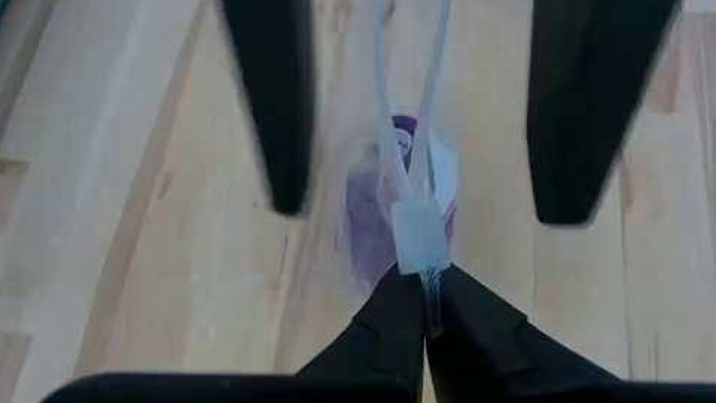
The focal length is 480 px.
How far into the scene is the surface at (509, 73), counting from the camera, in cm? around 28.8 centimeters
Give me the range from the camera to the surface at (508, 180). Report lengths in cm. around 26.4 centimeters
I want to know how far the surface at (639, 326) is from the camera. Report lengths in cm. around 23.1 centimeters
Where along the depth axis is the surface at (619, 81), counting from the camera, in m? around 0.066 meters
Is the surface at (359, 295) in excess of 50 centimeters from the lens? no
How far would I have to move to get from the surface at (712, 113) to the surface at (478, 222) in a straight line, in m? around 0.147 meters
